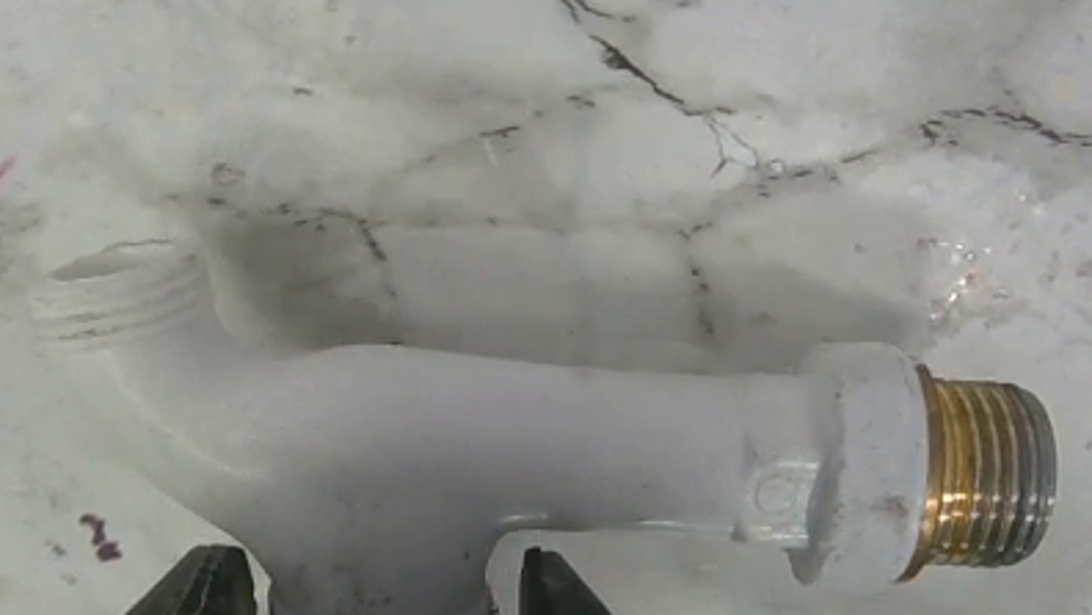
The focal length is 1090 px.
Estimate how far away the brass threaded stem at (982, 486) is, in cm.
11.3
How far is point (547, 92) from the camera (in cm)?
12.9
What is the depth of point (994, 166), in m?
0.13
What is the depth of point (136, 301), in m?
0.12
